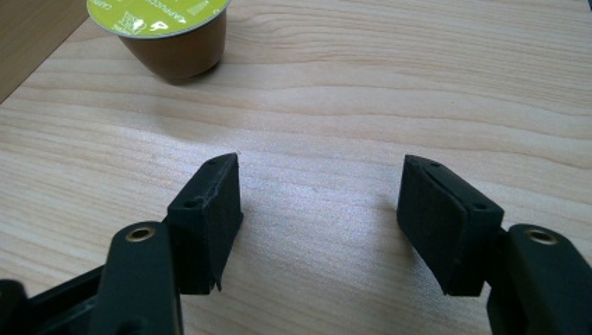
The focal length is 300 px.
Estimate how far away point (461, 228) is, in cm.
6.6
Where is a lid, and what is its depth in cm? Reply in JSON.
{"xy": [138, 18], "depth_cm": 10.4}
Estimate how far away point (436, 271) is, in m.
0.07
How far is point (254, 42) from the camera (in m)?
0.15
